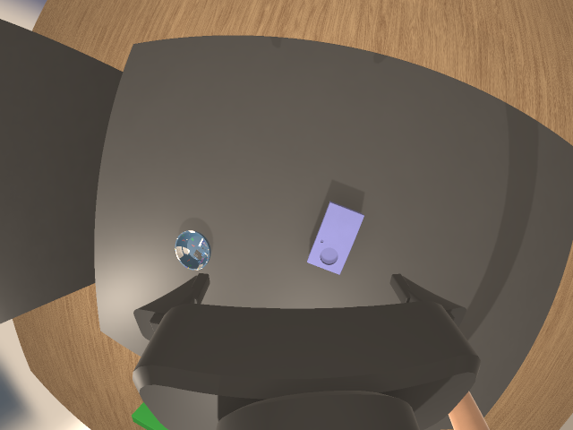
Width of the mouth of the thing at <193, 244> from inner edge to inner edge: 62 mm
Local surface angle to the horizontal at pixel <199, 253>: 0°
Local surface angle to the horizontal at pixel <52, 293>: 90°
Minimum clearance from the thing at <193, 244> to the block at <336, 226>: 152 mm
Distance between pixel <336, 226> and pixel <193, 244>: 237 mm
